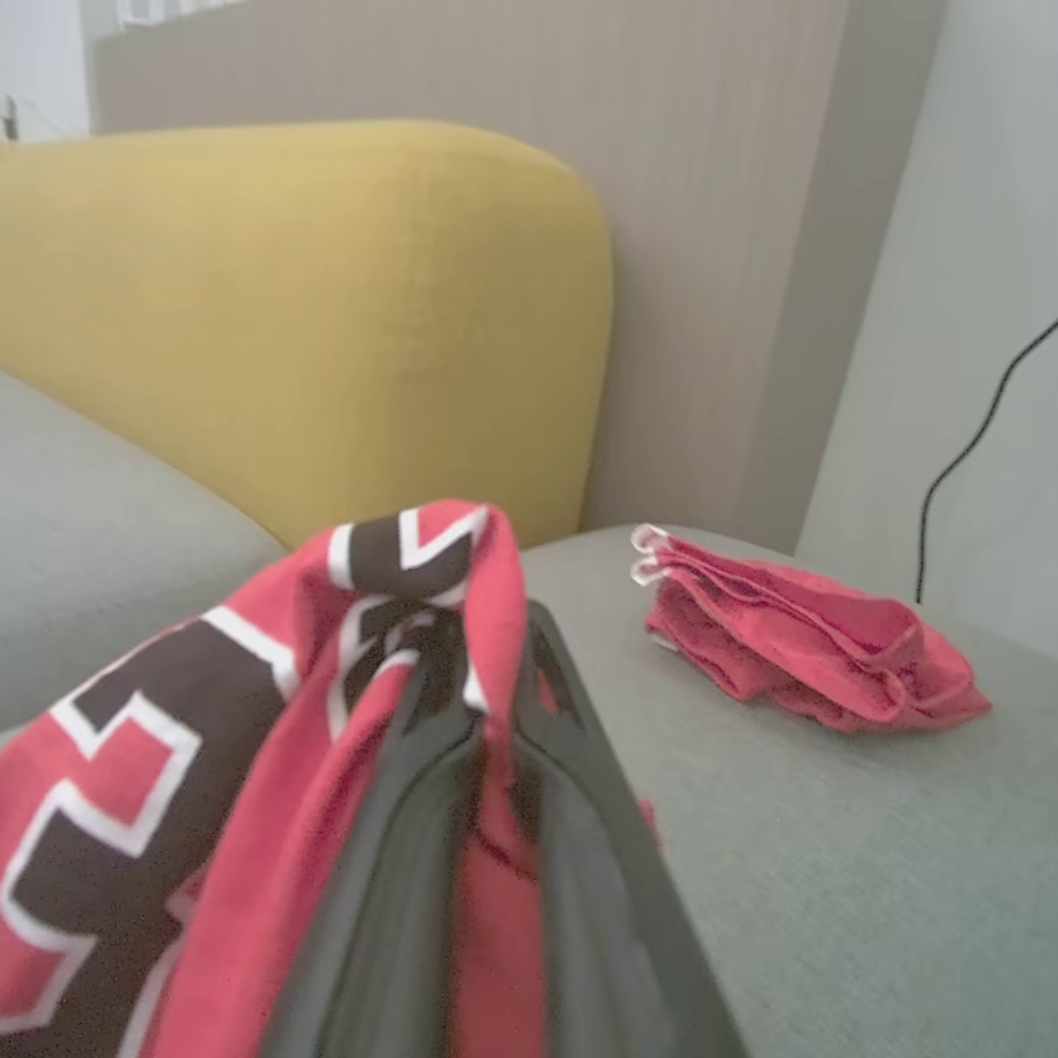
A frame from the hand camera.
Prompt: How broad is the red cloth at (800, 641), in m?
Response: 0.07m

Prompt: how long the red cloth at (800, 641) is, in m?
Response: 0.20m

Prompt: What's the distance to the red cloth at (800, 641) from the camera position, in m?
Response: 0.36m

